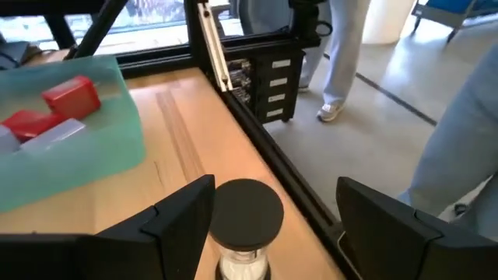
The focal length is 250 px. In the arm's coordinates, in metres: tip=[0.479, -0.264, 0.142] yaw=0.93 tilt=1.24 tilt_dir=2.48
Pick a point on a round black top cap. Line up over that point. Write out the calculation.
Round black top cap: at (247, 213)
Where the gripper would land: (266, 235)
Offset right in the picture: about -0.011 m
Offset up in the picture: about 0.014 m
Picture right, in the arm's axes = (cos(yaw), sin(yaw)) = (cos(0.93), sin(0.93)) = (0.598, 0.802)
Picture up, in the arm's axes = (-sin(yaw), cos(yaw)) = (-0.802, 0.598)
Move = offset right * picture right + offset up * picture up = -0.011 * (0.598, 0.802) + 0.014 * (-0.802, 0.598) = (-0.018, 0.000) m
Target = tip + move = (0.479, -0.264) + (-0.018, 0.000) = (0.461, -0.264) m
Length of the move = sqrt((-0.018)^2 + 0.000^2) = 0.018 m
Lined up already (within 0.02 m)? 0.018 < 0.02, so yes
